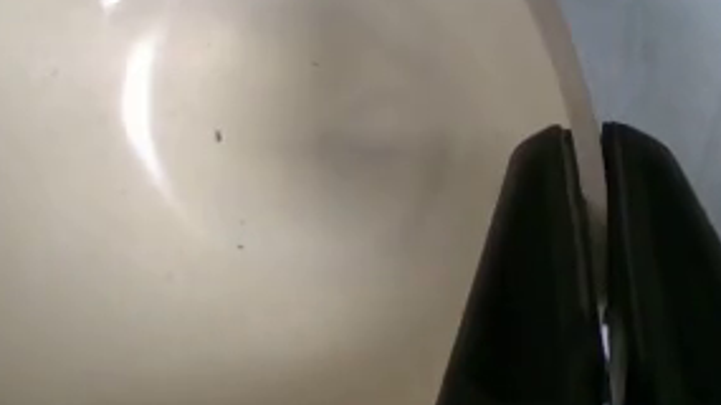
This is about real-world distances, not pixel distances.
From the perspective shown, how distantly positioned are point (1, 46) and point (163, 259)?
5.4 cm

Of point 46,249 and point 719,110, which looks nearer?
point 46,249

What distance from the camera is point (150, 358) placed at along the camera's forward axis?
0.189m

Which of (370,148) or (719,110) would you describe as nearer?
(370,148)

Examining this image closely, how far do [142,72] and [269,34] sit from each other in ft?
0.100

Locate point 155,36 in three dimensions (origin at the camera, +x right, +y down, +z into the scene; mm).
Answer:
(-43, -36, 189)

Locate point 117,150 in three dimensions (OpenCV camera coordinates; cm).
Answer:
(-5.2, -1.2, 19.5)

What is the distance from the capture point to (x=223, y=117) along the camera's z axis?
0.625 ft

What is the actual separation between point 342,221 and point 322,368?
31 millimetres

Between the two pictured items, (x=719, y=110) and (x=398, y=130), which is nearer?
(x=398, y=130)

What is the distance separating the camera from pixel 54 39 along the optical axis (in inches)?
7.35

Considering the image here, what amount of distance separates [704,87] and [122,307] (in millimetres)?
601

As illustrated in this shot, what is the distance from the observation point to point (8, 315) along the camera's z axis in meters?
0.185

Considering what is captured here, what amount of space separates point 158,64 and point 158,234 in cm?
3.7

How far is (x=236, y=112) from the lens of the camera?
0.189m

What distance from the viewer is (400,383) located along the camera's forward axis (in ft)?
0.558

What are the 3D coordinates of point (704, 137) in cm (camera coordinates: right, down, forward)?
(29.4, -5.5, 67.0)

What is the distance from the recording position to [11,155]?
0.189 meters

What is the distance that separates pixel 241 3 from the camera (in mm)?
181

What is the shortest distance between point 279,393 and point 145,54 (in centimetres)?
7.8

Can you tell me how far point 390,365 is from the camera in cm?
17.4
